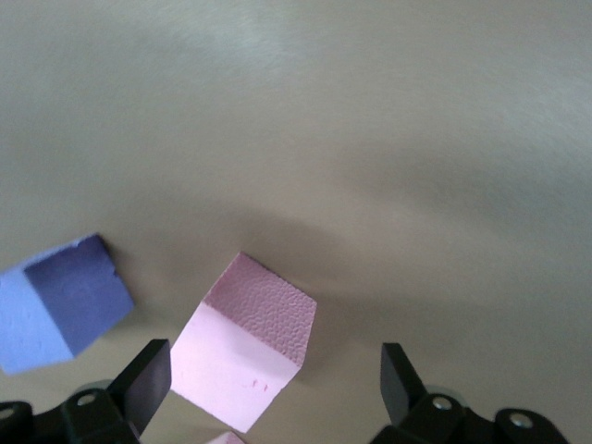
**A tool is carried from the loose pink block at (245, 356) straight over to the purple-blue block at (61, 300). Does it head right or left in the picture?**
left

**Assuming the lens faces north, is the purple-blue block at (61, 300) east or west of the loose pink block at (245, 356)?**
west

